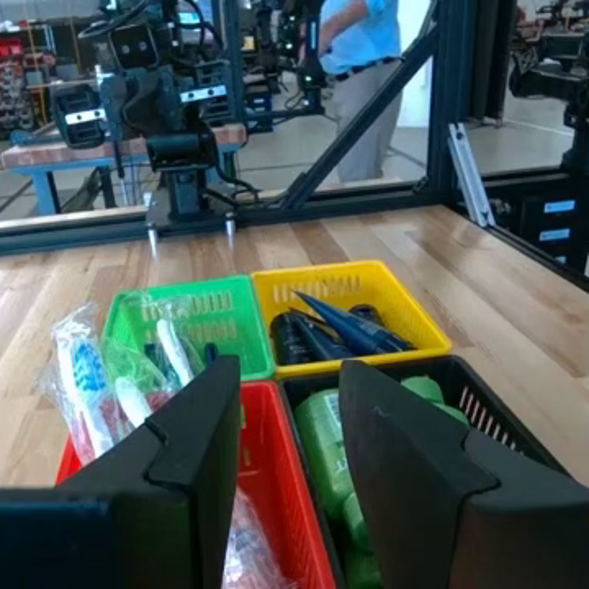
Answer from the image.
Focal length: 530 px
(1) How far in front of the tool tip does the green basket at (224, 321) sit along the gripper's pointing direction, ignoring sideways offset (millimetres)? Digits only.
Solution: 326
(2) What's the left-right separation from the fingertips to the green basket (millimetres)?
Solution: left by 28
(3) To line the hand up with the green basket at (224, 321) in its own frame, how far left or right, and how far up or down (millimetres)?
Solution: left by 28, then down by 118
